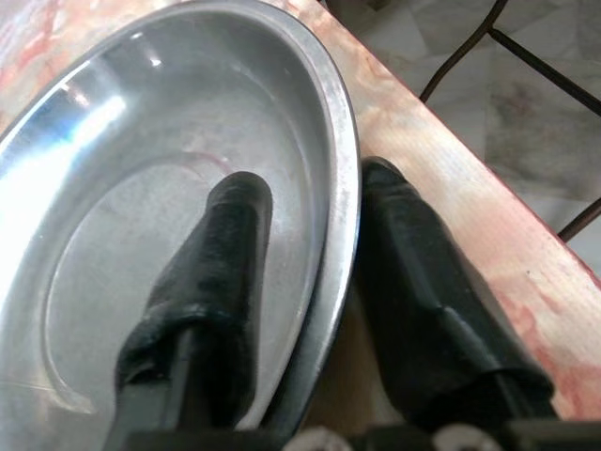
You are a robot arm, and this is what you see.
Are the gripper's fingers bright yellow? No, they are black.
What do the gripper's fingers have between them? The rim of a metal dish is between the gripper's fingers.
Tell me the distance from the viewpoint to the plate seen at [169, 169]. roughly 15.8 cm
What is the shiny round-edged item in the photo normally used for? Holding or serving food
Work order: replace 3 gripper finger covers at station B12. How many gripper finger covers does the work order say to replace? The work order says to replace 3 gripper finger covers.
